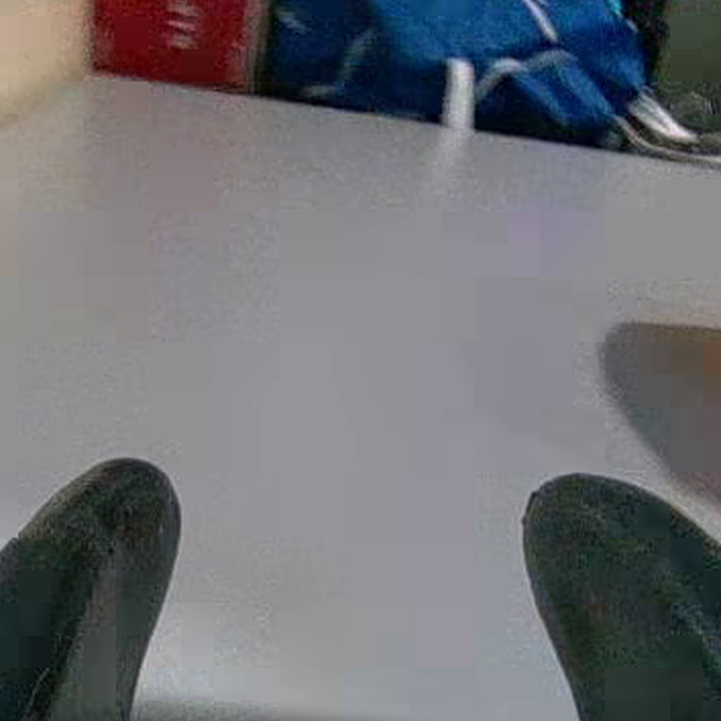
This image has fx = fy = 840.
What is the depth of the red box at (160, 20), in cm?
77.7
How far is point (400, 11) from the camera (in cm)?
74.1
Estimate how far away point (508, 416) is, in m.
0.309
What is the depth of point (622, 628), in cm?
8.0
